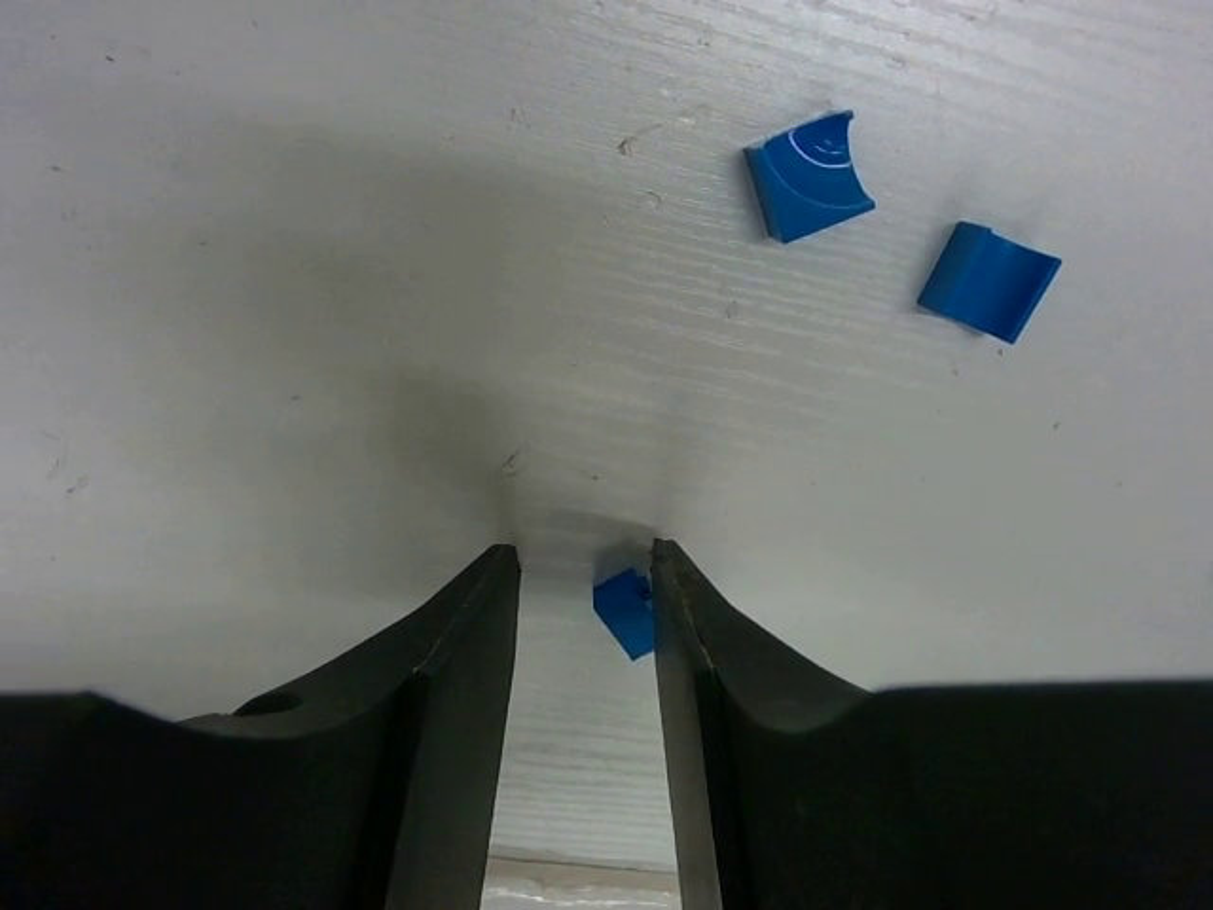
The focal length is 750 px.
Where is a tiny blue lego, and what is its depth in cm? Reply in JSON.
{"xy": [988, 283], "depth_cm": 12.7}
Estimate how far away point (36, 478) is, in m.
0.14
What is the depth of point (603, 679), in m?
0.17
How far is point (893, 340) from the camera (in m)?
0.14
